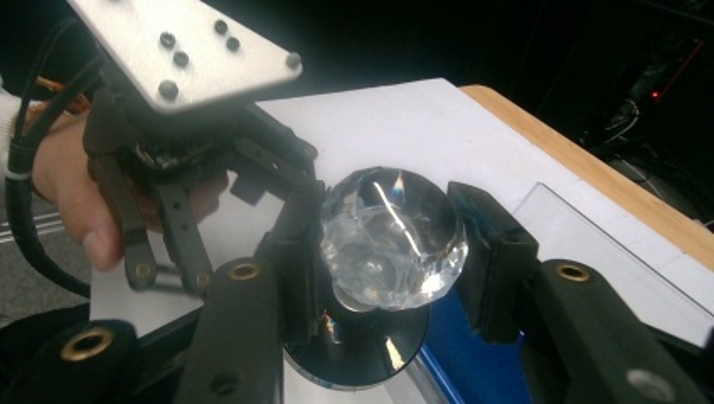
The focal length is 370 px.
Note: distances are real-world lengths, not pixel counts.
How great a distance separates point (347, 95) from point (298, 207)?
45.8 centimetres

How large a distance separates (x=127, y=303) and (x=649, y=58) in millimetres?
1968

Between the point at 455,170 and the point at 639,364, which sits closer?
the point at 639,364

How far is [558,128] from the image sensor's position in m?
1.420

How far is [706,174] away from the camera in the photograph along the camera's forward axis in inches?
58.09

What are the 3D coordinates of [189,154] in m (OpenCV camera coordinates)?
(-0.073, -0.021, 0.160)

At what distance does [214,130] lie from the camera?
17.0cm

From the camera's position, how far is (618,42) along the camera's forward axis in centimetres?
119.8

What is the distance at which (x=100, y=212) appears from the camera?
15.3 cm

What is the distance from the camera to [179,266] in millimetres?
153

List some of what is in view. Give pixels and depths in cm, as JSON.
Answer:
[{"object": "dark glossy disc", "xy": [362, 354], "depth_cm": 9.8}]

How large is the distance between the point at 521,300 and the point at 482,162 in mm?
382

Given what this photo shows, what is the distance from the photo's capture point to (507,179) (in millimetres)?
414

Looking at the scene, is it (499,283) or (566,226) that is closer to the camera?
(499,283)

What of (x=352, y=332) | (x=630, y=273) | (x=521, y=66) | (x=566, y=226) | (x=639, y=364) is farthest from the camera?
(x=521, y=66)

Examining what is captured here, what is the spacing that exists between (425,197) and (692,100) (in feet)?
6.656

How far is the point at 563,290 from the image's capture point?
64 mm

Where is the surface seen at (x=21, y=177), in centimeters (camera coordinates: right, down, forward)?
(-17.2, -1.2, 18.7)
